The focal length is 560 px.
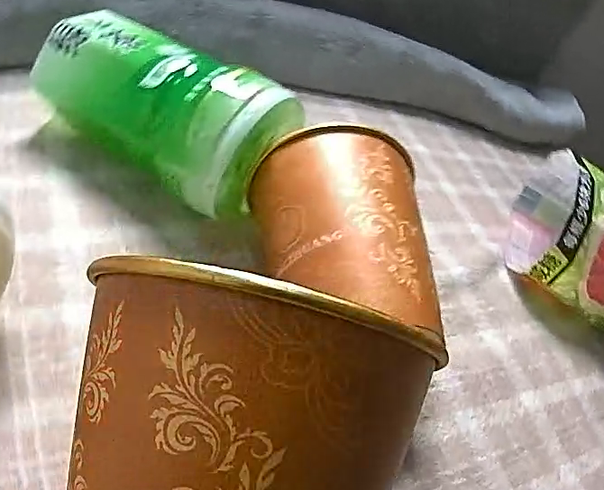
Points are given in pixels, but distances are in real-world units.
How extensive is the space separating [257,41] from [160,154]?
159mm

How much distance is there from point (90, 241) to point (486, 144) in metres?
0.343

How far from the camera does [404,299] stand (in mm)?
171

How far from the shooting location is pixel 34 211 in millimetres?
212

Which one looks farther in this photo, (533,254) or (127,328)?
(533,254)

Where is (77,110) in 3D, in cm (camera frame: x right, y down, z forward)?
(-9.6, -6.3, 22.8)

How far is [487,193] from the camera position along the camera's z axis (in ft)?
1.244

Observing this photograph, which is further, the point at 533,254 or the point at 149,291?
the point at 533,254

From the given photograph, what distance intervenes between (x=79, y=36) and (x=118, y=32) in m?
0.018

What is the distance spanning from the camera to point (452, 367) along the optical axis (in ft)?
0.772

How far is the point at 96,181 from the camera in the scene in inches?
9.37

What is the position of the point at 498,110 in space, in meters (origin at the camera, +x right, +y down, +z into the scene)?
(0.164, -0.117, 0.436)

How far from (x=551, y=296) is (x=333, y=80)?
7.92 inches

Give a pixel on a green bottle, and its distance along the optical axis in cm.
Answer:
(153, 105), 21.3 cm

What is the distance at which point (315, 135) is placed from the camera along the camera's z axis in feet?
0.682

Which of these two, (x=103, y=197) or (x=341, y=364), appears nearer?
(x=341, y=364)

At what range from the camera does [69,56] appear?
22.2 cm

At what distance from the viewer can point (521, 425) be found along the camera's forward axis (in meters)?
0.227
